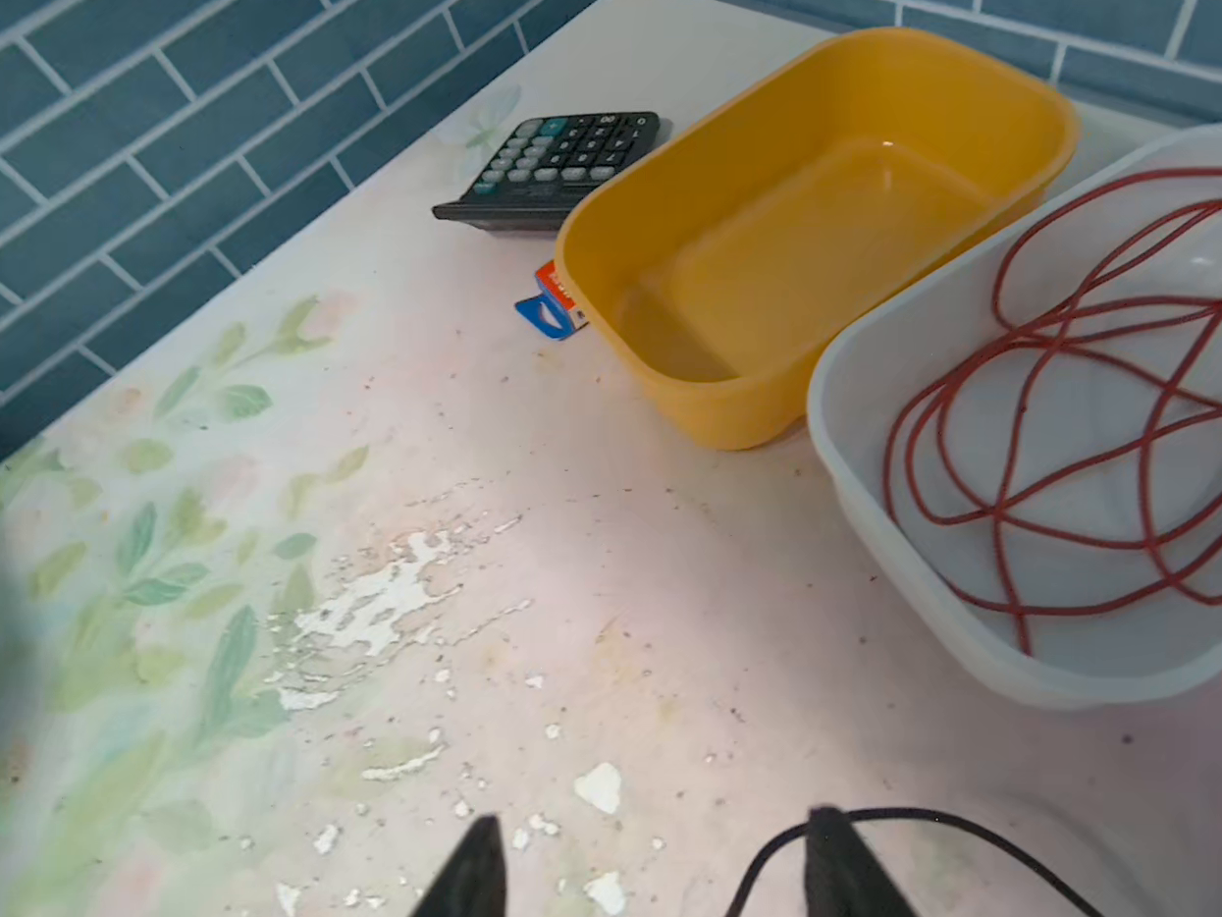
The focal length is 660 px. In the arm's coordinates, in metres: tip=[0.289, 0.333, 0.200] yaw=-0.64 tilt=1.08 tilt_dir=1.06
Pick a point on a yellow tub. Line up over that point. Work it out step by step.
Yellow tub: at (897, 141)
Where the gripper would land: (760, 911)
Gap right in the picture ≈ 0.125 m
Gap up in the picture ≈ 0.371 m
Picture right, in the arm's axes = (cos(yaw), sin(yaw)) = (cos(-0.64), sin(-0.64)) = (0.802, -0.597)
Picture up, in the arm's axes = (-sin(yaw), cos(yaw)) = (0.597, 0.802)
Move = gap right · picture right + gap up · picture up = 0.125 · (0.802, -0.597) + 0.371 · (0.597, 0.802) = (0.322, 0.223) m
Target = tip + move = (0.289, 0.333) + (0.322, 0.223) = (0.611, 0.556) m
Length of the move = √(0.322² + 0.223²) = 0.392 m
Lined up before moving (within 0.02 m)? 0.392 ≥ 0.02, so no
